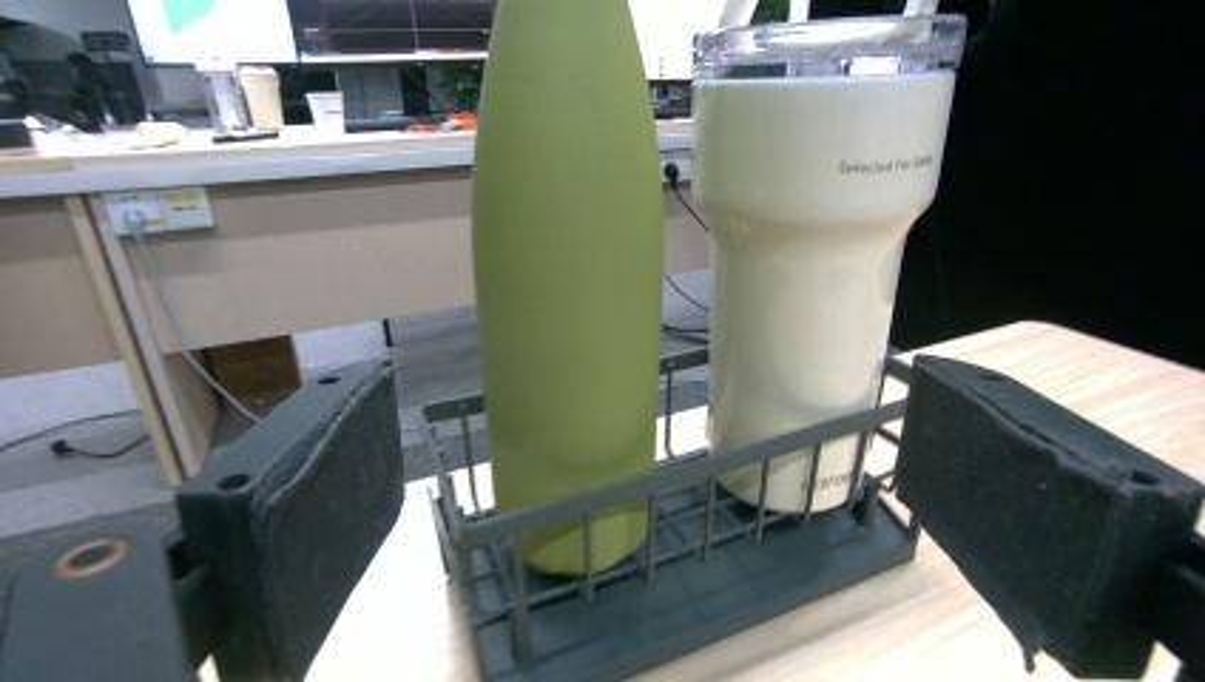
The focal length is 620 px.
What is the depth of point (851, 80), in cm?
20.9
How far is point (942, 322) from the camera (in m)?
1.47
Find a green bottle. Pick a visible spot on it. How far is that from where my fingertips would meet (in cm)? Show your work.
Where the fingertips would meet: at (654, 382), depth: about 11.4 cm
Green bottle: at (566, 180), depth: about 18.4 cm
Forward = object depth - fingertip depth = 18.4 - 11.4 = 7.0 cm
Right of the fingertips: about -2.0 cm
Down from the fingertips: about -5.6 cm
Distance = sqrt(forward^2 + right^2 + down^2) = sqrt(7.0^2 + (-2.0)^2 + (-5.6)^2) = 9.2 cm
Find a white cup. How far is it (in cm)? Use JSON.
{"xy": [325, 100], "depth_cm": 131.6}
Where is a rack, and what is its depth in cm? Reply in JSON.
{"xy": [734, 561], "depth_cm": 30.2}
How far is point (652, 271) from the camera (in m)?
0.21
